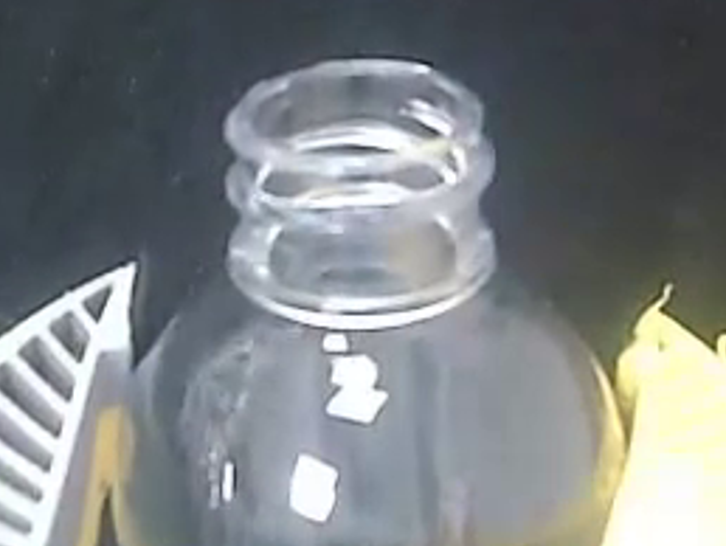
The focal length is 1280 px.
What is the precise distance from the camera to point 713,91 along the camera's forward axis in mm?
246

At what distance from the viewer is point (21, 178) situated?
224mm

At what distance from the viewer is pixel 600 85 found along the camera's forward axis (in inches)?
9.60

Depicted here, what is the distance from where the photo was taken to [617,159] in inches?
9.41

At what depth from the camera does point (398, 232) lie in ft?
0.37

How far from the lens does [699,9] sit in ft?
0.83

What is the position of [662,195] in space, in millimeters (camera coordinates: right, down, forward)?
(55, -14, 238)

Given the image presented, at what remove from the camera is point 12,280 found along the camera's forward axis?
21.8 centimetres

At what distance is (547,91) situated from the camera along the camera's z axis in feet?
0.79

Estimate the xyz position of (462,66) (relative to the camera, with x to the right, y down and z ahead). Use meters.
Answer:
(0.019, -0.039, 0.242)

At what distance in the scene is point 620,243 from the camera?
0.23 m
